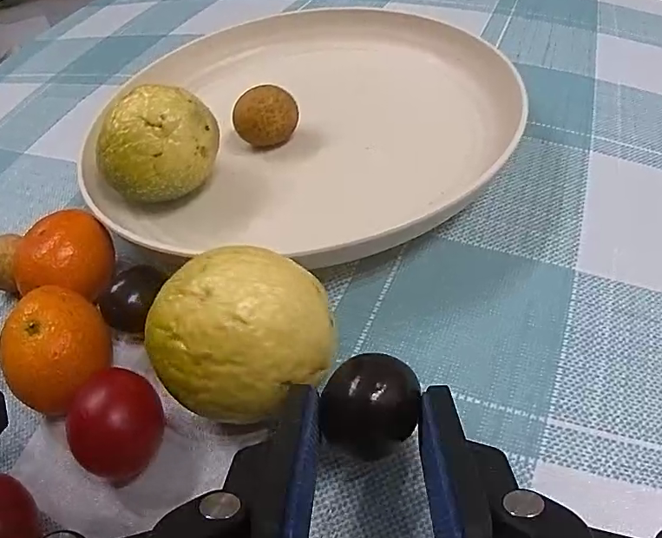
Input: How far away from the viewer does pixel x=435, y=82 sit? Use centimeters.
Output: 26.1 cm
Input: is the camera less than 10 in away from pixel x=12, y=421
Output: Yes
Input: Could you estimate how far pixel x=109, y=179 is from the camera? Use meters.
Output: 0.209 m
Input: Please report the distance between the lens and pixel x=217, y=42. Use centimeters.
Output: 29.2 cm
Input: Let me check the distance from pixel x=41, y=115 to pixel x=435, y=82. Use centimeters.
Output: 26.6 cm
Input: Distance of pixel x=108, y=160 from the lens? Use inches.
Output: 8.0 in
